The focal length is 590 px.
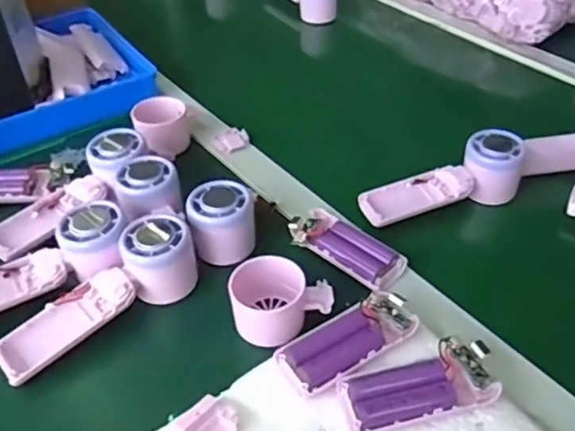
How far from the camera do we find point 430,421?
38.8 centimetres

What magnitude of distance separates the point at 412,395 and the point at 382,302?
0.08 m

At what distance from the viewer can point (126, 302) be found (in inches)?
18.50

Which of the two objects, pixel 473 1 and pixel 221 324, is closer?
pixel 221 324

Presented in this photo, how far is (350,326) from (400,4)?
687mm

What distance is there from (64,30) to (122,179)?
0.39 meters

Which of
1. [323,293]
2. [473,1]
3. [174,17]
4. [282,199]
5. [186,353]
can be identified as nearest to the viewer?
[323,293]

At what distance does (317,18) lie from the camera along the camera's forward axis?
2.923 feet

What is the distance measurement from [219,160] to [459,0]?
0.45 m

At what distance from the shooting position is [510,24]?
0.79 metres

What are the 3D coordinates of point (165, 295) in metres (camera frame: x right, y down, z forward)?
(-0.099, 0.065, 0.489)

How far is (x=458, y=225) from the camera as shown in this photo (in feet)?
1.97

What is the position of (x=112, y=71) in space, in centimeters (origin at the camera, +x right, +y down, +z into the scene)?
(-21.9, -18.1, 75.9)

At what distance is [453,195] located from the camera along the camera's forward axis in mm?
552

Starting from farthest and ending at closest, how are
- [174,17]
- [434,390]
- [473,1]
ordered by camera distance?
[174,17] > [473,1] > [434,390]

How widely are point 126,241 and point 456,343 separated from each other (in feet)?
0.86

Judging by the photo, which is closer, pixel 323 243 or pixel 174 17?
pixel 323 243

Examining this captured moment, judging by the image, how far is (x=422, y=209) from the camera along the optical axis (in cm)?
54.8

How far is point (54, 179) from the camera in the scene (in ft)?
1.99

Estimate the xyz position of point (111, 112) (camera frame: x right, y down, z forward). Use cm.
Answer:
(-20.1, -11.8, 69.3)

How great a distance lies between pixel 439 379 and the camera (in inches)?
15.38

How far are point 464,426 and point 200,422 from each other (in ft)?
0.57

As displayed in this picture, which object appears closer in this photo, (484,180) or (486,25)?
(484,180)
